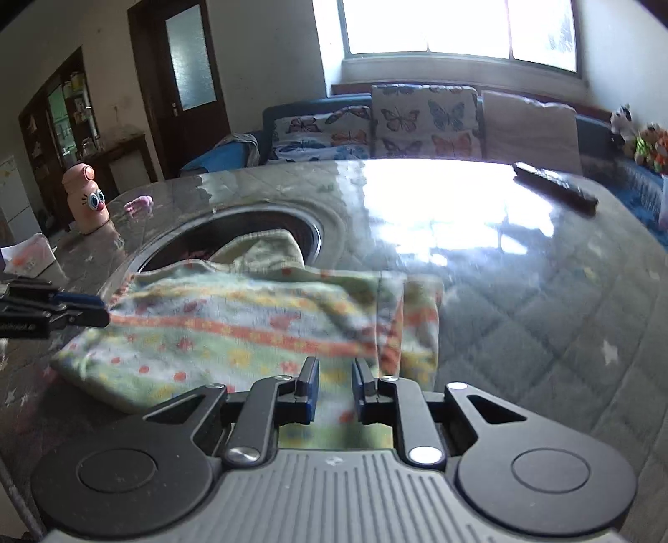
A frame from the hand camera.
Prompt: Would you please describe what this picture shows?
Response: A black gripper faces a colourful patterned cloth on a covered table, with a remote control and a pink bottle nearby, and a blue sofa with cushions under a bright window behind.

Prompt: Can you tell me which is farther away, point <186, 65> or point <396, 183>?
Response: Point <186, 65>.

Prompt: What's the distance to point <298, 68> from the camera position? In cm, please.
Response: 168.5 cm.

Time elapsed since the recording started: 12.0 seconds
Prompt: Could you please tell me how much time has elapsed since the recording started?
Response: 12.0 seconds

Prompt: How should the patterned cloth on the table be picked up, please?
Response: Gently pinch a raised fold and lift.

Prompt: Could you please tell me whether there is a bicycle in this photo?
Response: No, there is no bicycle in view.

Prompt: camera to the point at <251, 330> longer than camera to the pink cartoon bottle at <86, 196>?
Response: Nope.

